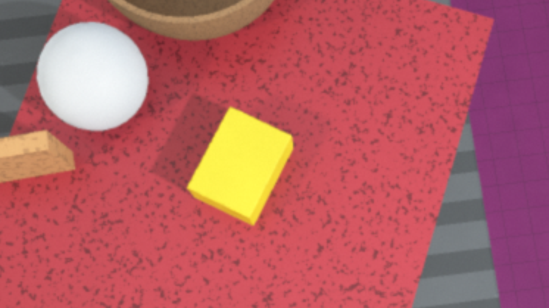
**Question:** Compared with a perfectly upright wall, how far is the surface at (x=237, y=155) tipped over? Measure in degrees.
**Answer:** 90 deg.

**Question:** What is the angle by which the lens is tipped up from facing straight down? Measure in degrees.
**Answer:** 16 deg.

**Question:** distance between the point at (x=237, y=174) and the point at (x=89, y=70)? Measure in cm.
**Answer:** 10.6 centimetres.

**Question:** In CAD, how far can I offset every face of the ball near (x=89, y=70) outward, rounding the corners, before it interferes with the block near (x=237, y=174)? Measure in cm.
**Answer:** 5.2 centimetres.

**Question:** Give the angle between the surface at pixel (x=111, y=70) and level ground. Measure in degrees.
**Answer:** 36 deg.

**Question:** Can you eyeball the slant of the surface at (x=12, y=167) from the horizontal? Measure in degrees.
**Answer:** 90 deg.

